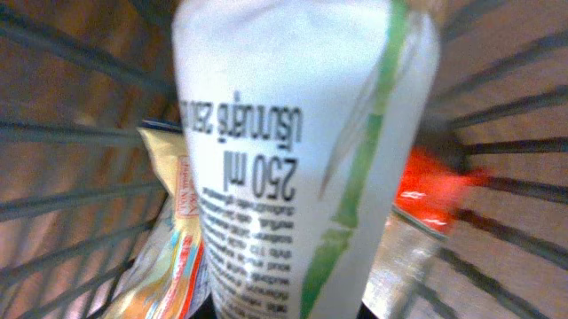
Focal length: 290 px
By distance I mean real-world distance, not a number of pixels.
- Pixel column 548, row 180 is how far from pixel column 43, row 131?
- about 264 mm
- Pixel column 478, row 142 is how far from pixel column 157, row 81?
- about 232 mm
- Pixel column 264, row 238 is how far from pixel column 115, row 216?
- about 174 mm
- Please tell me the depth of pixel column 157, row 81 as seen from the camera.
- about 178 mm
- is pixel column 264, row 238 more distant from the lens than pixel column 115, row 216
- no
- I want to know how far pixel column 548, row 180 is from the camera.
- about 165 mm
